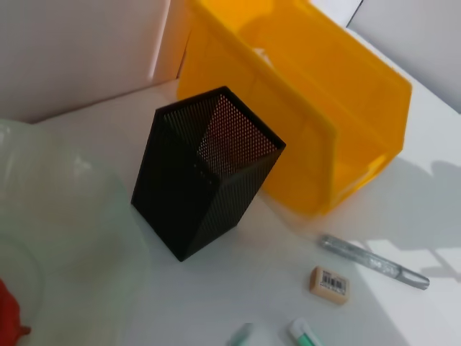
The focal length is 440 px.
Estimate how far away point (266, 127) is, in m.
0.335
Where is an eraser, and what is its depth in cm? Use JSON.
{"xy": [330, 283], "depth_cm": 38.5}
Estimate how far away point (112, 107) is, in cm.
45.1
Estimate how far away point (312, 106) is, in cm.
35.3
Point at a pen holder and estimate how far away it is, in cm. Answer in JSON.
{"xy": [205, 169], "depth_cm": 29.1}
